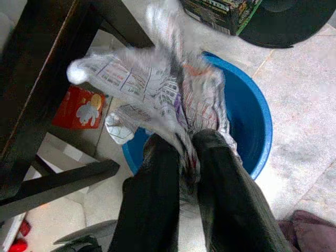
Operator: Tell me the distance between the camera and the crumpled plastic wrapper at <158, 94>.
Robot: About 9.9 cm from the camera.
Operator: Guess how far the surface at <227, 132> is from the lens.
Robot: 11.0 cm from the camera.
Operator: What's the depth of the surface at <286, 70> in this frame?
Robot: Estimated at 56.9 cm.
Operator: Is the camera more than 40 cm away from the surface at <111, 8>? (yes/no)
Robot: no
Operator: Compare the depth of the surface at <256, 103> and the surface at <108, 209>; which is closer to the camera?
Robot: The surface at <256, 103> is nearer.
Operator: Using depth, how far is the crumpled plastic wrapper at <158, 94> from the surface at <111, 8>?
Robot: Roughly 24.3 cm in a straight line.
